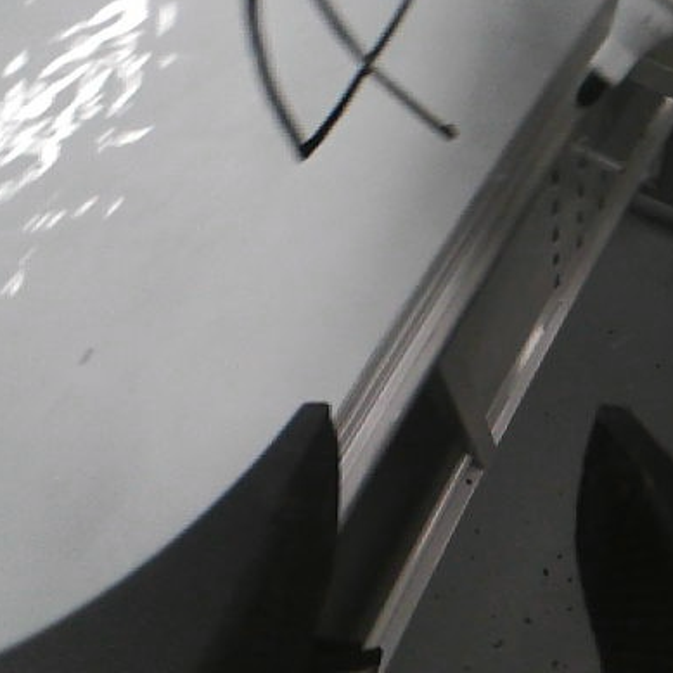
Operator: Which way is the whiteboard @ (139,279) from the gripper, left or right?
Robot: Left.
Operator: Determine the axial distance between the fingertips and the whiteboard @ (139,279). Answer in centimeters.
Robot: Around 10.0 cm.
